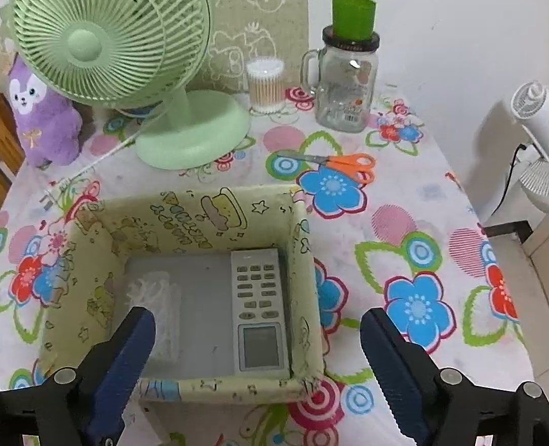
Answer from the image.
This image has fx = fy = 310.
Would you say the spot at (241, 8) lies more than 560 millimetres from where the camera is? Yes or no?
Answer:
no
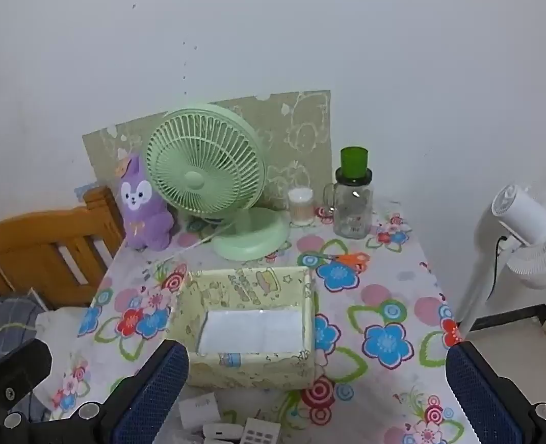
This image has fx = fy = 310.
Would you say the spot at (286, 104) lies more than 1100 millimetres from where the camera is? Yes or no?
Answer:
no
